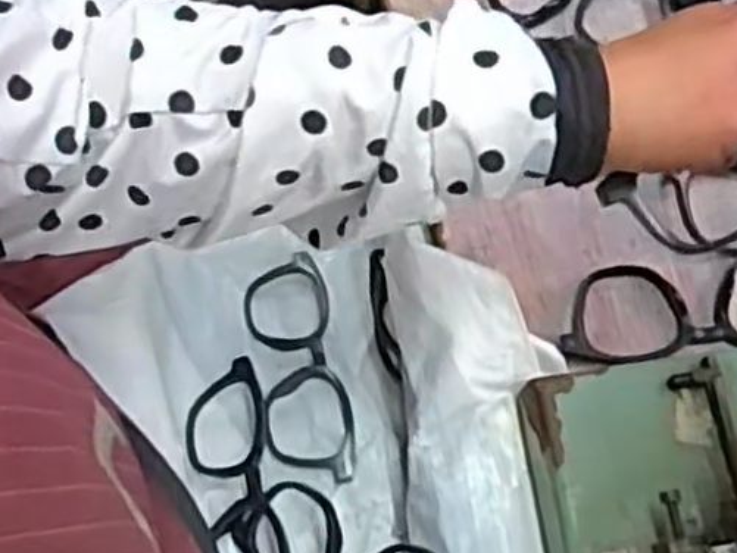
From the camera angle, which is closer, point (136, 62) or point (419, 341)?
point (136, 62)

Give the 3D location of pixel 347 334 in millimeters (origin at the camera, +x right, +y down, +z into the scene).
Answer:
(-12, 33, 606)

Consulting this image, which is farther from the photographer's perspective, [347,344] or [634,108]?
[347,344]

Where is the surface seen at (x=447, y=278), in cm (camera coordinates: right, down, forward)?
(3.7, 0.1, 49.7)

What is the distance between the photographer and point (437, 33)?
38.1 centimetres

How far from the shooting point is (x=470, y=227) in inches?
20.44

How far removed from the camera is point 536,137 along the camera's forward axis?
1.214 feet

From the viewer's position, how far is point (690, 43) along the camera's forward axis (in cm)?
37.6

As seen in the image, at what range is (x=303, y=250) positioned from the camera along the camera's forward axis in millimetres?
631

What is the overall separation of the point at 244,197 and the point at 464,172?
0.084 m

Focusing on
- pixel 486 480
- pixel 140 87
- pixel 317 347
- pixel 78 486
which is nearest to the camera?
pixel 78 486

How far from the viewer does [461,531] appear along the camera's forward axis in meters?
0.476

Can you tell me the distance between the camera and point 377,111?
14.81 inches

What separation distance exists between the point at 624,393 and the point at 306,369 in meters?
0.194

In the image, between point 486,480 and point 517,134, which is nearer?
point 517,134

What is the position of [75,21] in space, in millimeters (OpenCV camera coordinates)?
(-103, -90, 376)

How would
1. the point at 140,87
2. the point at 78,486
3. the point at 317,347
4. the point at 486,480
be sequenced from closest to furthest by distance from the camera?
the point at 78,486
the point at 140,87
the point at 486,480
the point at 317,347

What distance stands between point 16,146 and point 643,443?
278 millimetres

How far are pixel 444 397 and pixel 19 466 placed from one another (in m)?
0.235

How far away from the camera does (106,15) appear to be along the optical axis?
38.1 cm

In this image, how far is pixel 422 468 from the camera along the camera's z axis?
0.491 m

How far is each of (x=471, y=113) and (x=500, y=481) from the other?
0.188 metres
